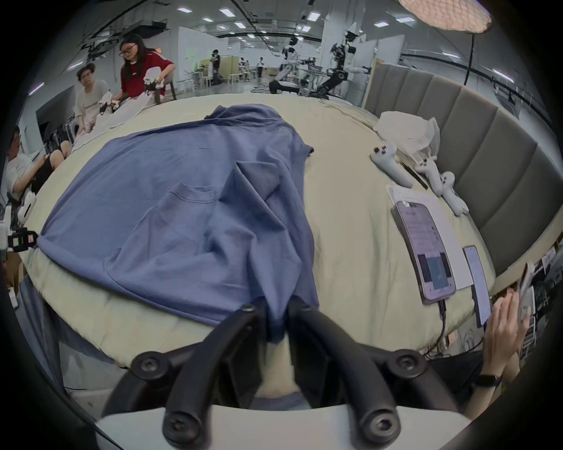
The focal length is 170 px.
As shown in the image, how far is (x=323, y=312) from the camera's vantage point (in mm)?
135

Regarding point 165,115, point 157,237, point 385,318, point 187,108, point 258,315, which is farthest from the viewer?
point 187,108

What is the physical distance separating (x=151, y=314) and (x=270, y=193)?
17.9 centimetres

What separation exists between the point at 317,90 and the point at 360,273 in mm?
2830

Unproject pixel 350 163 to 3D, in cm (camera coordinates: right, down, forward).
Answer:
(14.0, -12.5, 30.4)

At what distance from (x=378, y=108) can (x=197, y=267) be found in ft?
3.496

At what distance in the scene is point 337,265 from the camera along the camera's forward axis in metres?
0.166

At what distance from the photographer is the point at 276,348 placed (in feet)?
0.375

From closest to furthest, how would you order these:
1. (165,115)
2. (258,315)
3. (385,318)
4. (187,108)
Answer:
1. (258,315)
2. (385,318)
3. (165,115)
4. (187,108)

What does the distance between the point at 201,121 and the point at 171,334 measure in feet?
1.528

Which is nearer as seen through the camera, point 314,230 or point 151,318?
point 151,318

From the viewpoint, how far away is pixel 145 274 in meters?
0.116

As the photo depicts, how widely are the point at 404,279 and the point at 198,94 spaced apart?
18.308ft

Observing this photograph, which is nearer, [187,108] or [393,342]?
[393,342]

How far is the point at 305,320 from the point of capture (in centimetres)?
7.5

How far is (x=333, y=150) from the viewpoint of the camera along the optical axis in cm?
33.1

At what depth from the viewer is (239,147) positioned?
0.947ft

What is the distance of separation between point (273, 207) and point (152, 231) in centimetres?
14.5

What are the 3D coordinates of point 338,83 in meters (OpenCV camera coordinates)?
(0.848, -2.108, 1.787)

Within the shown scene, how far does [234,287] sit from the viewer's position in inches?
5.01

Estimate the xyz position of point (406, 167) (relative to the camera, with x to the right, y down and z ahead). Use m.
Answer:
(0.332, -0.154, 0.345)

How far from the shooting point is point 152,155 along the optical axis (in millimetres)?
268

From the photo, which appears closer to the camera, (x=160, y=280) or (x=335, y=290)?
(x=160, y=280)
